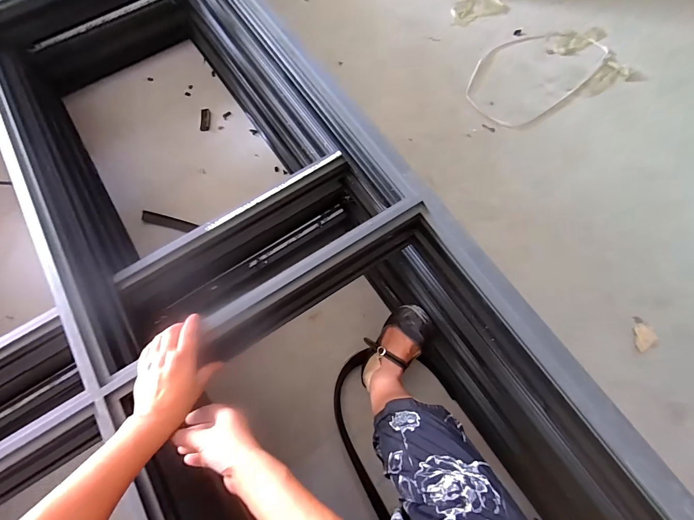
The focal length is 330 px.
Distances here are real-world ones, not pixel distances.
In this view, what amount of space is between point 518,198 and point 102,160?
1.282 meters

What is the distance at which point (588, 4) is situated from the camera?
1445 millimetres

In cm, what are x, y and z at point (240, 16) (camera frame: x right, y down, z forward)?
(-26.2, -60.1, 82.3)

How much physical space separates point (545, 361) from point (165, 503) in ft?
1.869

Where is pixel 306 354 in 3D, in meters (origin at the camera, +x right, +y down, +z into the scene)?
(-0.106, 0.248, 0.876)

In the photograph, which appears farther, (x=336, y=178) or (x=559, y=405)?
(x=336, y=178)

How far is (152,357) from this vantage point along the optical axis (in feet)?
1.498

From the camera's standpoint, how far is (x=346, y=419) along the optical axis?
31.80 inches

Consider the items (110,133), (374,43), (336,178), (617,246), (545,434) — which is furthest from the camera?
(374,43)

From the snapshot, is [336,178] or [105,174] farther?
[105,174]

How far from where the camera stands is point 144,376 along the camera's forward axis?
0.443 m

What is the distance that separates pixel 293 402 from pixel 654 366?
93.7 centimetres

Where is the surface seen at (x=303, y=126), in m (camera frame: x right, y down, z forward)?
(-0.104, -0.321, 0.797)

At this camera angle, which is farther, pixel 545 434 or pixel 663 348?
pixel 663 348

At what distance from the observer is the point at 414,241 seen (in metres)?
0.616

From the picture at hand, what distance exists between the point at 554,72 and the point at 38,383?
1.745m

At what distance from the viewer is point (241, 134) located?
1103mm

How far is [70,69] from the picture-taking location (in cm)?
113.0

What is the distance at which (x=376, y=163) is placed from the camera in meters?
0.632

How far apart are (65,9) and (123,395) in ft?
4.044

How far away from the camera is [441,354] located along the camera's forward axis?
2.508ft

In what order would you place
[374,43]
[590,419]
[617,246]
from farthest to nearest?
1. [374,43]
2. [617,246]
3. [590,419]

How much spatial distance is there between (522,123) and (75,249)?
1236 mm
